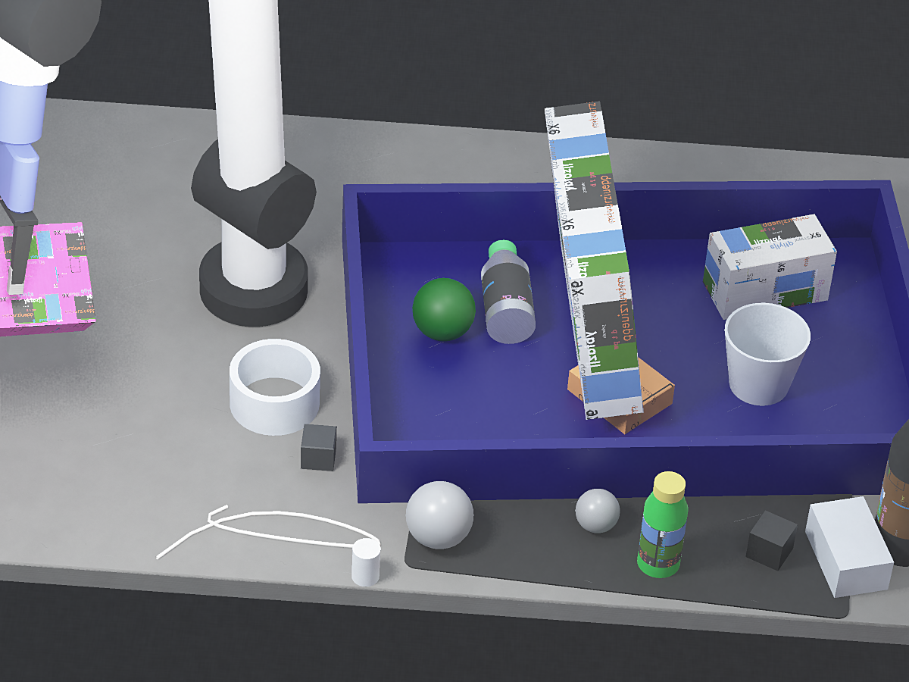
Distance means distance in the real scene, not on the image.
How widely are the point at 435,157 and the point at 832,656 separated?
85.2 centimetres

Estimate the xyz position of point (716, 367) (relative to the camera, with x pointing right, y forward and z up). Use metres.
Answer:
(0.277, 3.107, -0.028)

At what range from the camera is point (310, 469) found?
9.759 feet

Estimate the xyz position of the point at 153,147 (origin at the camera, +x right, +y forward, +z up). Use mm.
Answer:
(-340, 3325, 218)

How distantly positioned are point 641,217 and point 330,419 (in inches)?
17.41

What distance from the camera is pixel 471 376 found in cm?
308.0

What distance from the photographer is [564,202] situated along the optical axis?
2977 mm

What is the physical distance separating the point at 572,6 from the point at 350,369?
1.67 meters

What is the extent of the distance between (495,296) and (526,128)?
4.337 ft

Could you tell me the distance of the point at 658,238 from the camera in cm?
324.8

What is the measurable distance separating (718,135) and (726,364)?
1.34m

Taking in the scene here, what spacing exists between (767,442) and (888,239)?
14.32 inches

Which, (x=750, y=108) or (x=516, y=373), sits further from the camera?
(x=750, y=108)

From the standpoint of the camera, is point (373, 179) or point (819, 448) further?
point (373, 179)

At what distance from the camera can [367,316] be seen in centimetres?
313.8

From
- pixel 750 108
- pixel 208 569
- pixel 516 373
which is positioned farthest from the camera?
pixel 750 108

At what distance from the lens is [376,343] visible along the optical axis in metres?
3.11

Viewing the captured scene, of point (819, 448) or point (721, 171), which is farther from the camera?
point (721, 171)

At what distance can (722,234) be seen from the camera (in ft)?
10.33

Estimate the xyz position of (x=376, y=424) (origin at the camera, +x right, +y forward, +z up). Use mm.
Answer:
(-80, 3022, -86)

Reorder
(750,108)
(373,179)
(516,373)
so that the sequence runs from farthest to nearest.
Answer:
(750,108) → (373,179) → (516,373)

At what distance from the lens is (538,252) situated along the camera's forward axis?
3224 millimetres

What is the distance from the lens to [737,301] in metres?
3.15
